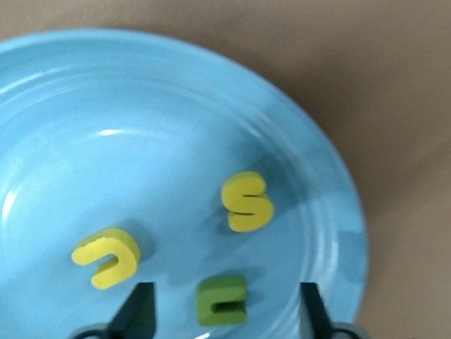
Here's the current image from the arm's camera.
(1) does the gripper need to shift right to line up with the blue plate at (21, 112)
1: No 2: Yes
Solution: 1
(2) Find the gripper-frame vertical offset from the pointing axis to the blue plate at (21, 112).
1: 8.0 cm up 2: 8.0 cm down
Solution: 1
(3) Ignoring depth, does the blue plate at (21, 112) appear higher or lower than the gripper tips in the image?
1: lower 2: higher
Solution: 2
